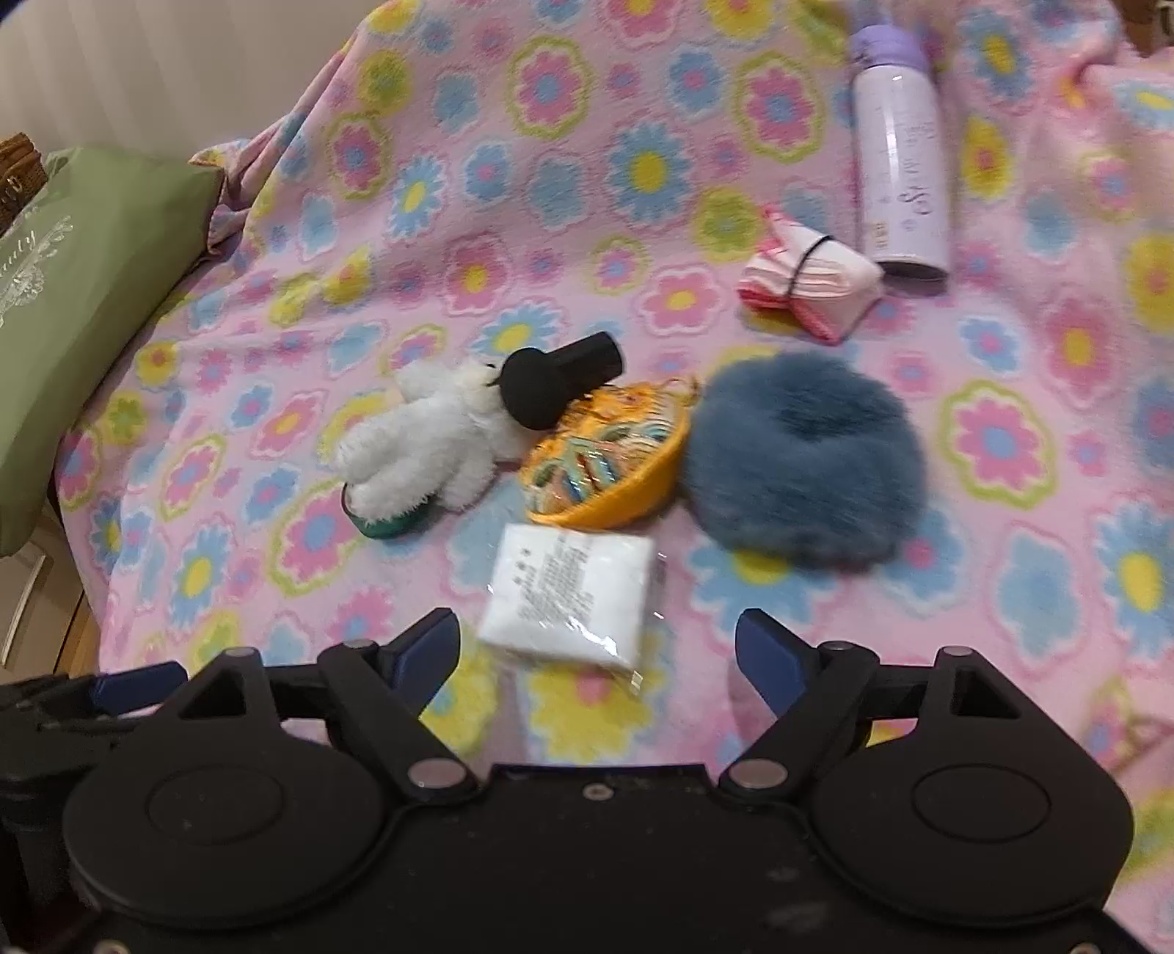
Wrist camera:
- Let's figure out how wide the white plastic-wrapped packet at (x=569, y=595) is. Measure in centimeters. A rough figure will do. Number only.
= 6
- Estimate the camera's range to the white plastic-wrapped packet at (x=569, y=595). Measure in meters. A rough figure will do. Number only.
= 0.19
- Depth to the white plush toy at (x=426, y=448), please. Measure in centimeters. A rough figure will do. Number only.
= 25
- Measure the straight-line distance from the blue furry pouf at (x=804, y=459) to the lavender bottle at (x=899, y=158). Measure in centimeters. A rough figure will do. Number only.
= 24
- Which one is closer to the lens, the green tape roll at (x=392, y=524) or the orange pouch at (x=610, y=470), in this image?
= orange pouch
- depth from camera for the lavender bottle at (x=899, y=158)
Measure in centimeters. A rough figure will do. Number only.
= 27
